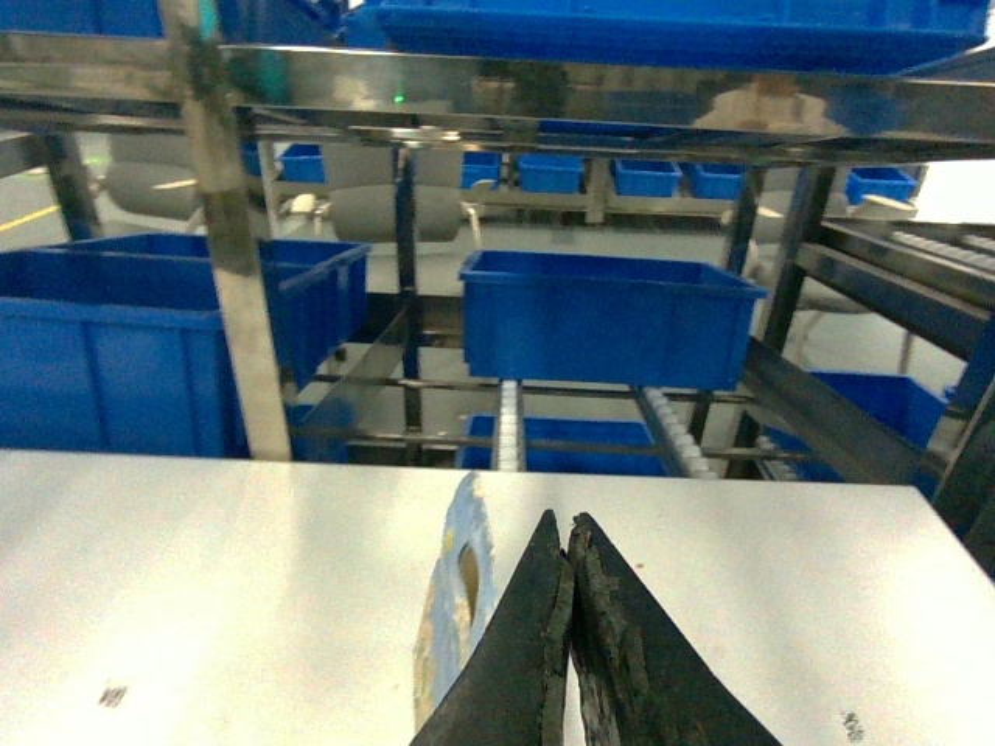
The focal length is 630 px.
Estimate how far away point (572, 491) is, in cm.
57.0
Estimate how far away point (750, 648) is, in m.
0.437
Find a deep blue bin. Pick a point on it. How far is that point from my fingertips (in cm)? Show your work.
Where the fingertips would meet: at (563, 526), depth ≈ 10.1 cm
Deep blue bin: at (661, 333), depth ≈ 95.6 cm
Forward = object depth - fingertip depth = 95.6 - 10.1 = 85.5 cm
Right of the fingertips ≈ 22.7 cm
Down from the fingertips ≈ -10.3 cm
Straight-line distance = √(forward² + right² + down²) = √(85.5² + 22.7² + (-10.3)²) = 89.1 cm
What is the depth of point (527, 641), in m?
0.070
